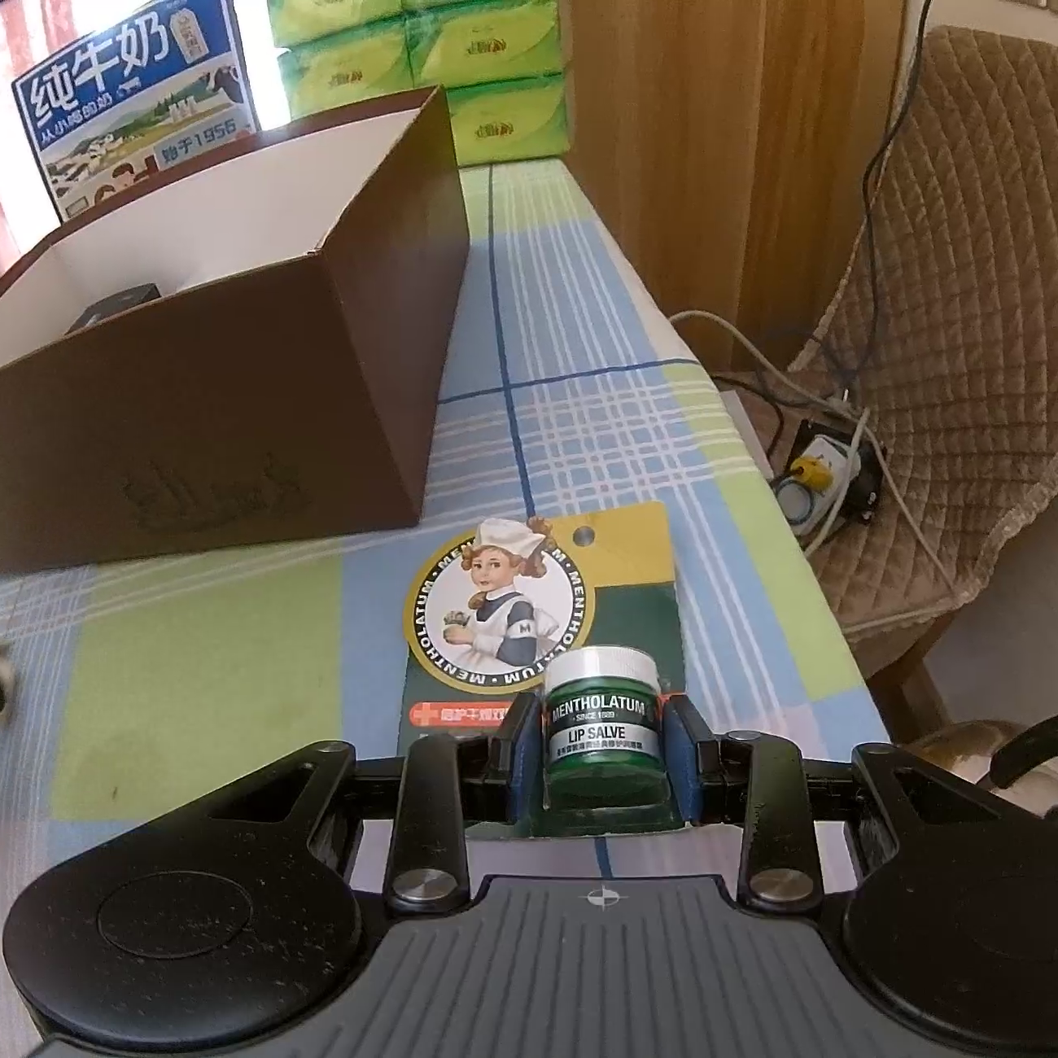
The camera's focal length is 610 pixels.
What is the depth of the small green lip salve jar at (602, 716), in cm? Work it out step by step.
True size ≈ 3.7 cm
Edge pixels: (598, 646), (608, 806)
Size in the image = √((608 - 598)² + (806 - 646)²) = 160 px
Depth = focal length × true size / size in the image = 610 × 3.7 / 160 = 14.1 cm
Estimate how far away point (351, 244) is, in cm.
15.5
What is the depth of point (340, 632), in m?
0.207
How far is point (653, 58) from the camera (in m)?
0.500
